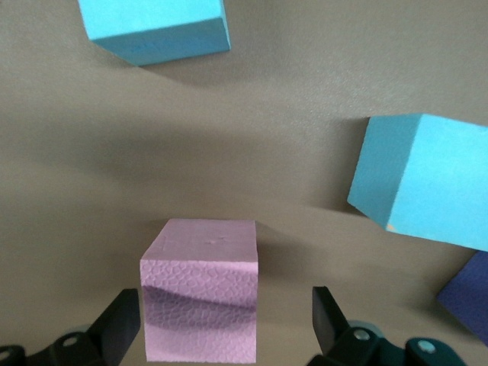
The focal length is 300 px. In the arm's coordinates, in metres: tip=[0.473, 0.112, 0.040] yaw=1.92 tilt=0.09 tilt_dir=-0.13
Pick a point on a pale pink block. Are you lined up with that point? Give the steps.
Pale pink block: at (200, 290)
Where the gripper would land: (226, 291)
Gap right in the image ≈ -0.010 m
Gap up in the image ≈ 0.013 m
Image right, in the arm's axes = (cos(yaw), sin(yaw)) = (cos(1.92), sin(1.92)) = (-0.342, 0.940)
Image up, in the arm's axes = (-sin(yaw), cos(yaw)) = (-0.940, -0.342)
Move = gap right × image right + gap up × image up = -0.010 × (-0.342, 0.940) + 0.013 × (-0.940, -0.342) = (-0.009, -0.014) m
Goal = tip + move = (0.473, 0.112) + (-0.009, -0.014) = (0.464, 0.098) m
Length of the move = √((-0.009)² + (-0.014)²) = 0.017 m
Lined up (within 0.02 m)? 0.017 < 0.02, so yes
